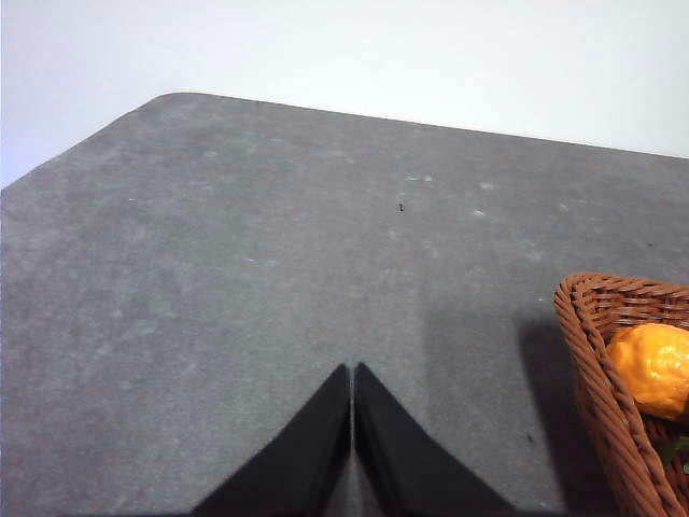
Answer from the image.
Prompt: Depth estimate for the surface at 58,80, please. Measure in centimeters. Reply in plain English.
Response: The depth of the surface at 58,80 is 73.6cm.

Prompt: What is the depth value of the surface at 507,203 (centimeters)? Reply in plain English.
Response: From where the picture was taken, the surface at 507,203 is about 52.3cm away.

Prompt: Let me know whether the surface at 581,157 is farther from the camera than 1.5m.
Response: nope

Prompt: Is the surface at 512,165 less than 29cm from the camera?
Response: nope

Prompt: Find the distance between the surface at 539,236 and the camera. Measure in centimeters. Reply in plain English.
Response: The surface at 539,236 appears at a camera distance of 46.7cm.

